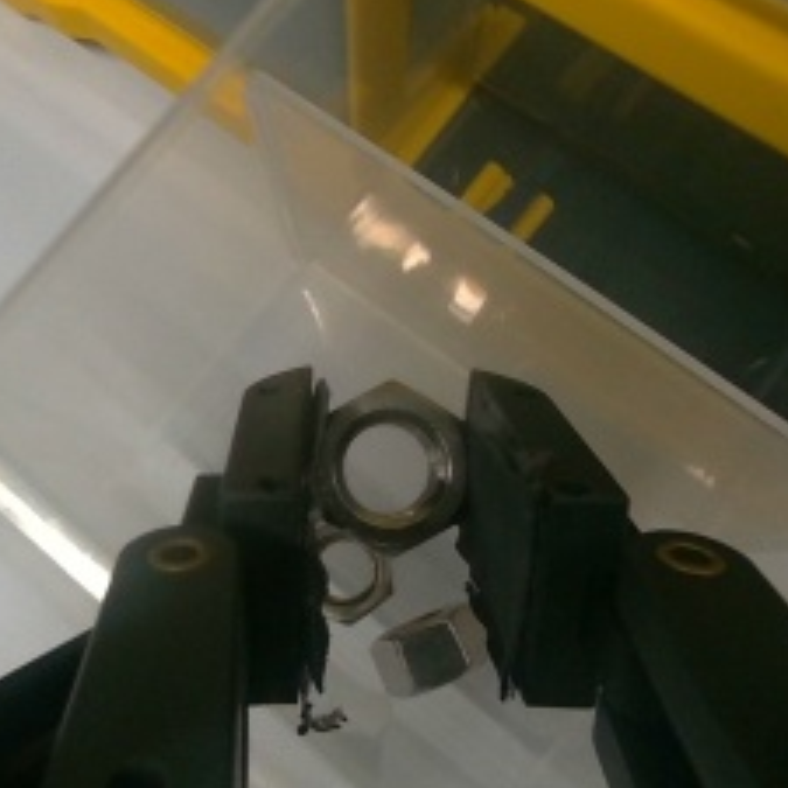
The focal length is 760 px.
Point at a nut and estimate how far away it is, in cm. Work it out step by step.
Position in the image: (425, 649)
Edges: (417, 618), (445, 682)
Size in pixels = sqrt((445 - 417)**2 + (682 - 618)**2) = 70 px
True size ~ 1.3 cm
Depth = focal length * true size / size in pixels = 760 * 1.3 / 70 = 14.1 cm
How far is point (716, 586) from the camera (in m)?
0.07
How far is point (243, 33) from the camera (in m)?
0.12
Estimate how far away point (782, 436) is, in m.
0.10
